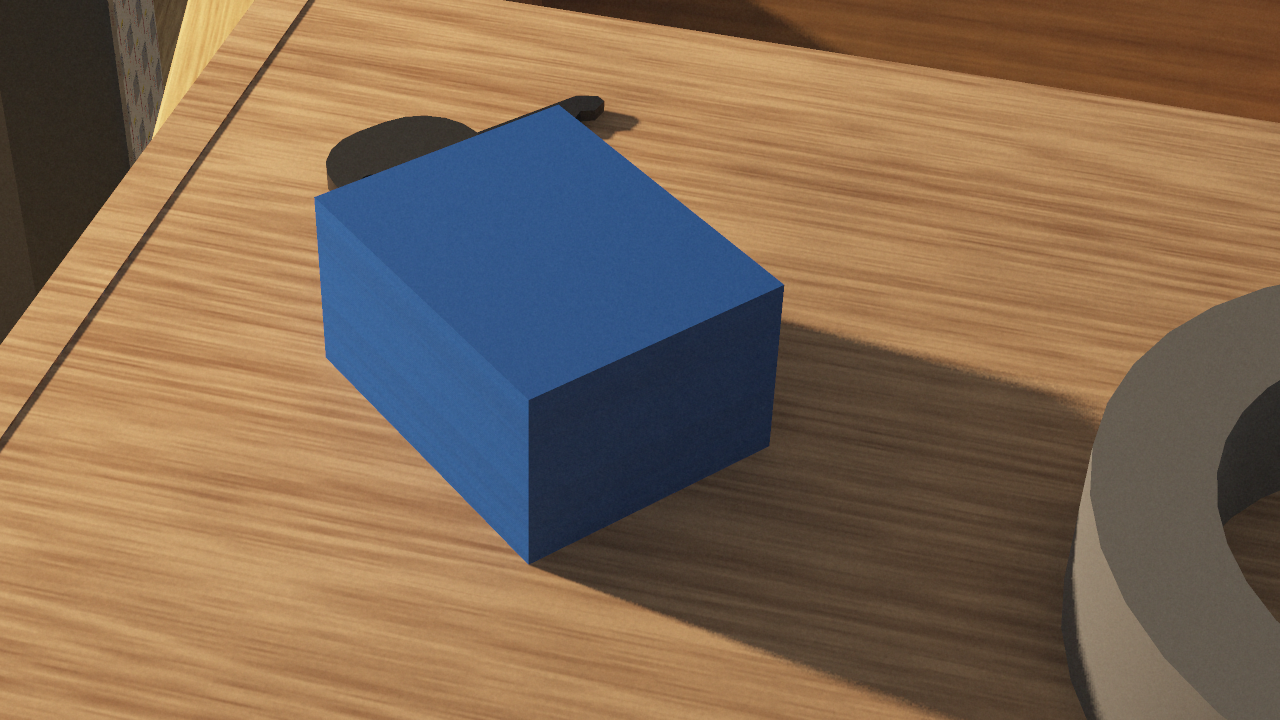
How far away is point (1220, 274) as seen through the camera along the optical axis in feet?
1.191

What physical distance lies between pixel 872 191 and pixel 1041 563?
8.8cm

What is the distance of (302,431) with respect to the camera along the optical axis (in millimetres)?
327

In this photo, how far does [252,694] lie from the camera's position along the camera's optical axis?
11.36 inches

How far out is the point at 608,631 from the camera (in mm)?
299

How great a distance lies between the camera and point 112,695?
0.288 metres

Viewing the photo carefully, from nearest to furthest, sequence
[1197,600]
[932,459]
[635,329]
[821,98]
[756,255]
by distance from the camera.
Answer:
[1197,600], [635,329], [932,459], [756,255], [821,98]

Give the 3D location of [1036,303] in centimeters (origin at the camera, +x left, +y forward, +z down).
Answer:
(-6.2, 35.6, -0.9)

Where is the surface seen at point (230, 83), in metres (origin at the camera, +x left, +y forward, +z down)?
(0.071, 0.395, -0.048)

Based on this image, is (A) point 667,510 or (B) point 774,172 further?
(B) point 774,172

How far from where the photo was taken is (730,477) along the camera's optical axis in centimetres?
32.3

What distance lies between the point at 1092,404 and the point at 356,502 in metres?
0.109

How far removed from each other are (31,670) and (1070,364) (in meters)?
0.158

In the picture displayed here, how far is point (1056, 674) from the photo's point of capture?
0.970 ft

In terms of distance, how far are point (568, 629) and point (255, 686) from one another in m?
0.041

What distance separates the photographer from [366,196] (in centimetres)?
32.1

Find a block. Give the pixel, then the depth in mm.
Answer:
(548, 327), 300 mm

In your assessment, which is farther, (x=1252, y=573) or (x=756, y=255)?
(x=756, y=255)
